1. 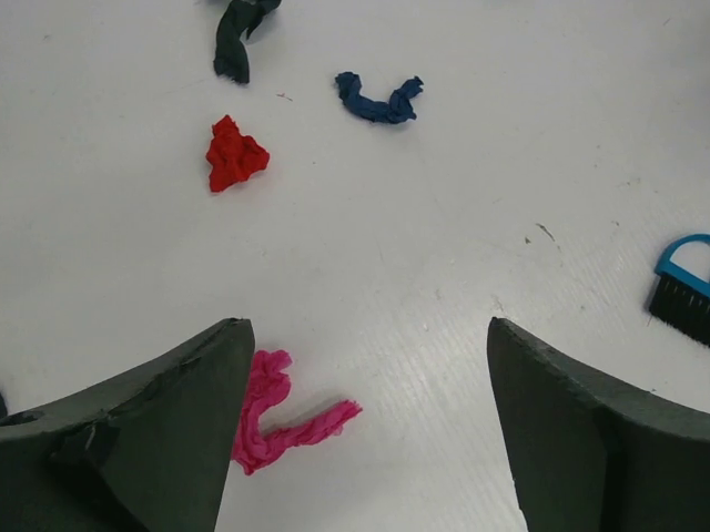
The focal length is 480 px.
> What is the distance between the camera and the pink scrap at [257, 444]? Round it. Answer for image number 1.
About 0.28 meters
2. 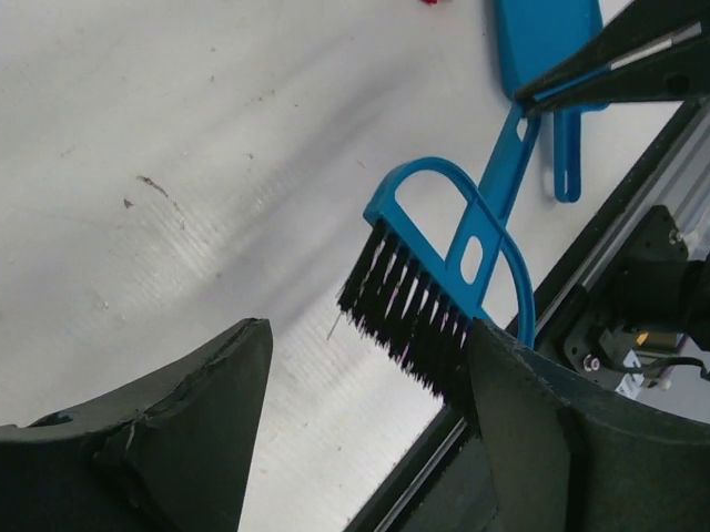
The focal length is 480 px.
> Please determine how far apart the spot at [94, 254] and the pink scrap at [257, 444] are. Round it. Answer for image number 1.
About 0.16 meters
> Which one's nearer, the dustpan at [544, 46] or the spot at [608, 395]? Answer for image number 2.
The spot at [608, 395]
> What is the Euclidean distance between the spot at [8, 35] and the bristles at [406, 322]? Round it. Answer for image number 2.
About 0.24 meters
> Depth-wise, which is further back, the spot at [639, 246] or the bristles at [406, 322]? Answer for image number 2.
The spot at [639, 246]
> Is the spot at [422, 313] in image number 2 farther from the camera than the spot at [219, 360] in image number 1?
Yes
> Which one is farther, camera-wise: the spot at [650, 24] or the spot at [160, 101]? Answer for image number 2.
The spot at [160, 101]
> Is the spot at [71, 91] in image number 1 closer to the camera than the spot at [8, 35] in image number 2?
No
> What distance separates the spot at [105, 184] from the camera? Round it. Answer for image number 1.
About 0.33 meters
